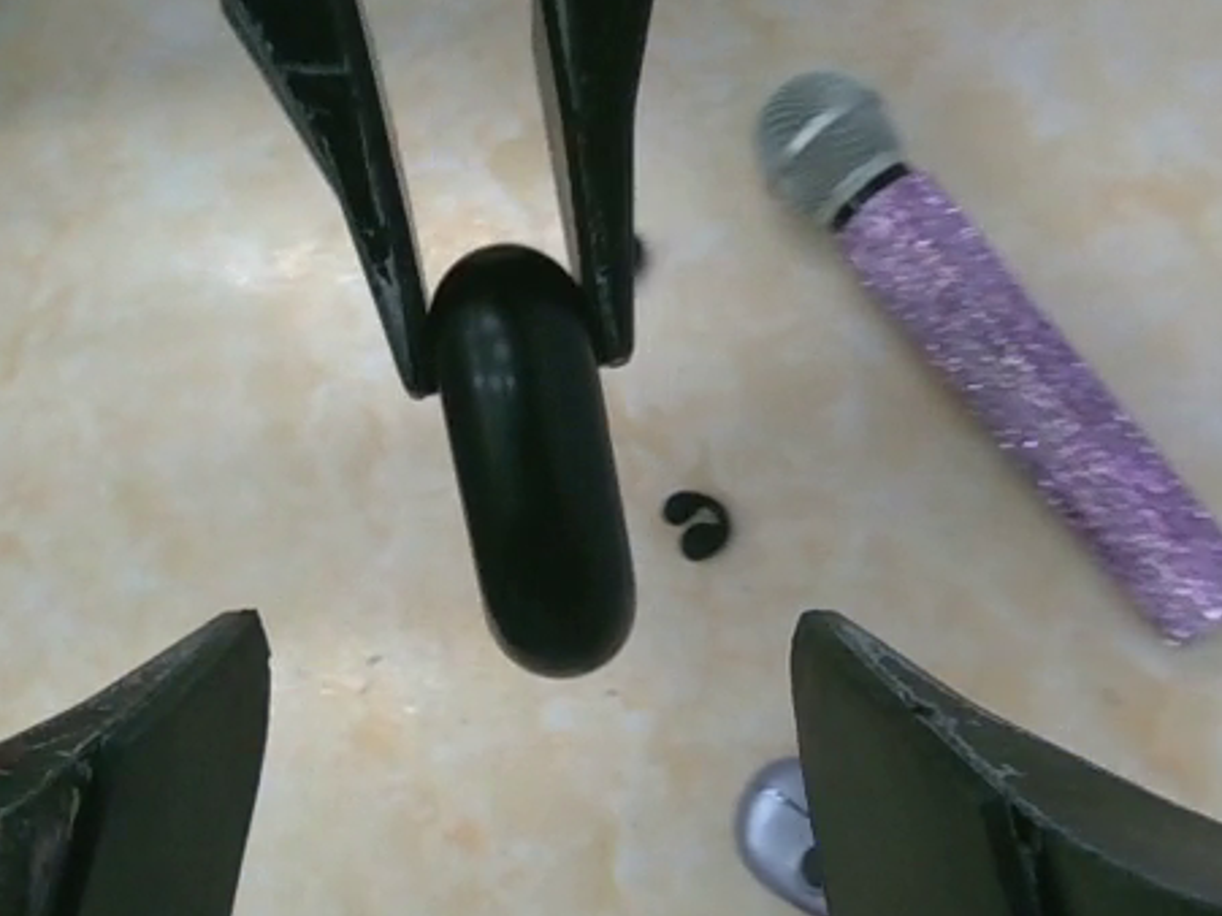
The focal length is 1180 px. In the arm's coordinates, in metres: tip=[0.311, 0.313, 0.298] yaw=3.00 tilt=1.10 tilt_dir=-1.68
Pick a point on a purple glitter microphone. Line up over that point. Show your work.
Purple glitter microphone: at (922, 261)
Going straight down, the gripper lands at: (543, 654)
Gap right in the image ≈ 0.114 m
Gap up in the image ≈ 0.153 m
Image right, in the arm's axes = (cos(yaw), sin(yaw)) = (cos(3.00), sin(3.00)) = (-0.990, 0.141)
Image up, in the arm's axes = (-sin(yaw), cos(yaw)) = (-0.141, -0.990)
Move = gap right × image right + gap up × image up = 0.114 × (-0.990, 0.141) + 0.153 × (-0.141, -0.990) = (-0.134, -0.135) m
New position = tip + move = (0.311, 0.313) + (-0.134, -0.135) = (0.177, 0.178) m
Distance to move = √((-0.134)² + (-0.135)²) = 0.190 m
Lined up to begin with (within 0.02 m)? 0.190 ≥ 0.02, so no
